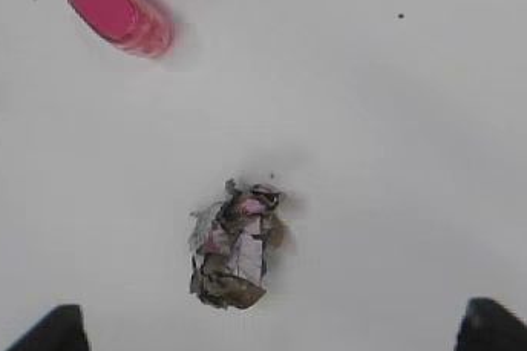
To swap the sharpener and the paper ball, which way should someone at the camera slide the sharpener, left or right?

right

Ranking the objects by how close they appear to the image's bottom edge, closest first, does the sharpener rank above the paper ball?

no

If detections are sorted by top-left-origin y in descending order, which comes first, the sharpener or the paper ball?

the paper ball

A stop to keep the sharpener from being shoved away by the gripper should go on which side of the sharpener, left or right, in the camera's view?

left

